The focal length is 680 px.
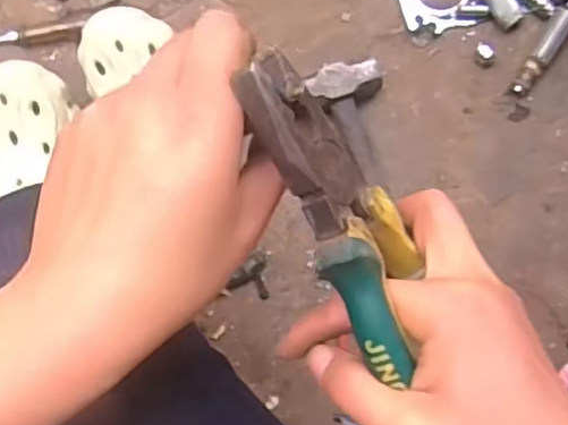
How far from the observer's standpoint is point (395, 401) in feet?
0.811

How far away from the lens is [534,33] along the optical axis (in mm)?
812

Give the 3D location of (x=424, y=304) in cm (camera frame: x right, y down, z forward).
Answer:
(5.4, 3.5, 25.5)

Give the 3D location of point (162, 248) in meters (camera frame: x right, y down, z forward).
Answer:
(-0.042, 0.013, 0.239)

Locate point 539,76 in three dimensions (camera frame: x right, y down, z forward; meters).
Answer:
(0.293, -0.151, 0.799)

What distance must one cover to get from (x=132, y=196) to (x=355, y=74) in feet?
1.877

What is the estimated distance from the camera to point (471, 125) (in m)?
0.808

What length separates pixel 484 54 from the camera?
803 millimetres

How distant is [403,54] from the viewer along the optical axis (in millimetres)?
822

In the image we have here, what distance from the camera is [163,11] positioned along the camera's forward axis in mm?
843

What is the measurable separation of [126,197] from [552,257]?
67.0 centimetres

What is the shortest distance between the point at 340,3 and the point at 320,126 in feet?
1.980

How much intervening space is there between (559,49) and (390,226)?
629 mm

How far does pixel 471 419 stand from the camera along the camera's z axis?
0.777 ft

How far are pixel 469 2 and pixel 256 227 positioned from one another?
642mm

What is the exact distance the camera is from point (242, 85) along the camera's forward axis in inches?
9.59

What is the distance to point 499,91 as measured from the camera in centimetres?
80.8

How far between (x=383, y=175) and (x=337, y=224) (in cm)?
55.7
